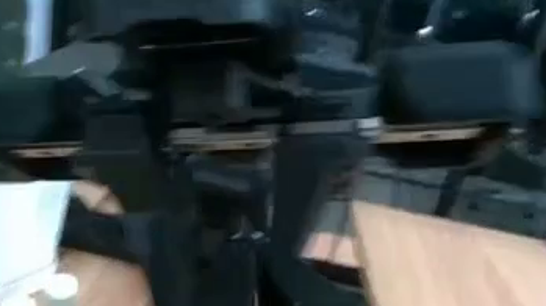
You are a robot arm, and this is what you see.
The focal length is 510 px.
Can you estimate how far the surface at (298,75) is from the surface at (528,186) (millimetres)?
approx 3402 mm

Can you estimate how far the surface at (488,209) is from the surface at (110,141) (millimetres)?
approx 3322 mm

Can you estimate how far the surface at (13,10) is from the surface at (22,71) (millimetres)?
approx 53 mm

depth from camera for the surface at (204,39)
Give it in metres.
Close to 0.151 m.

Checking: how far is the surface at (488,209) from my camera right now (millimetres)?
Around 3193 mm.

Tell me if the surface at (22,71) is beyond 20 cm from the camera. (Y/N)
Y

